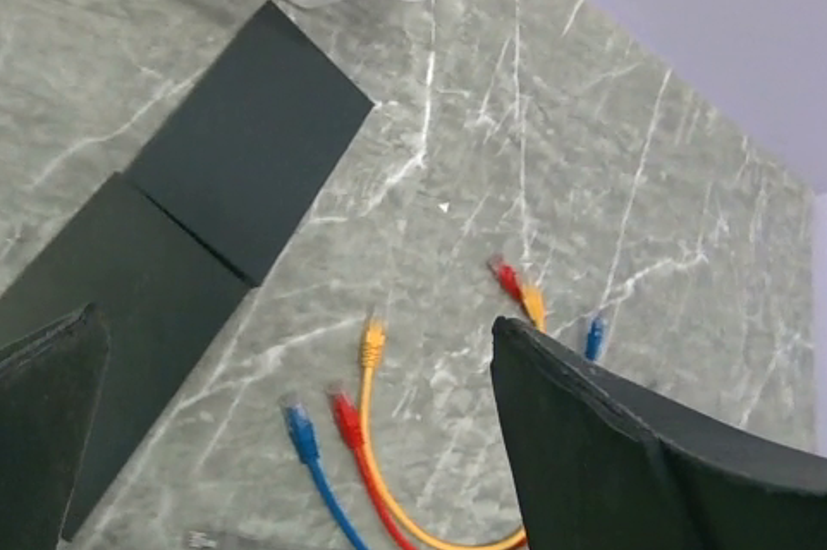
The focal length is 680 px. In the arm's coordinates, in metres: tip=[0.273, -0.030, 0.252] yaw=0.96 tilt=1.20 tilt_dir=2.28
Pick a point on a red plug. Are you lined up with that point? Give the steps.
Red plug: pixel (348, 420)
Spot straight below the gripper: (58, 375)
Gap right in the picture ≈ 0.176 m
Gap up in the picture ≈ -0.020 m
Picture right, in the arm's axes = (cos(yaw), sin(yaw)) = (cos(0.96), sin(0.96)) = (0.574, 0.819)
Picture up, in the arm's axes = (-sin(yaw), cos(yaw)) = (-0.819, 0.574)
Move = gap right * picture right + gap up * picture up = 0.176 * (0.574, 0.819) + (-0.020) * (-0.819, 0.574) = (0.117, 0.133) m
Goal = tip + move = (0.273, -0.030) + (0.117, 0.133) = (0.390, 0.103) m
Length of the move = sqrt(0.117^2 + 0.133^2) = 0.177 m
Lined up (within 0.02 m)? 0.177 >= 0.02, so no
